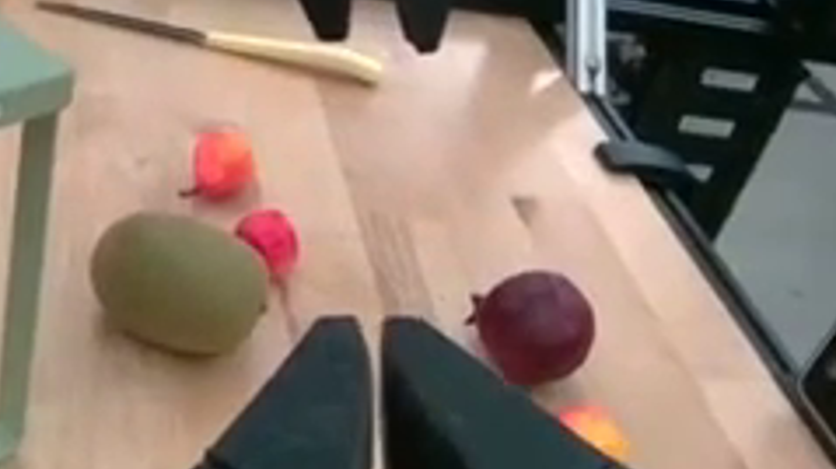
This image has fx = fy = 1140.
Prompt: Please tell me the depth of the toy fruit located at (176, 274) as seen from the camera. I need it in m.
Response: 0.444 meters

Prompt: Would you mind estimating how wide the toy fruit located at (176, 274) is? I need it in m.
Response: 0.068 meters

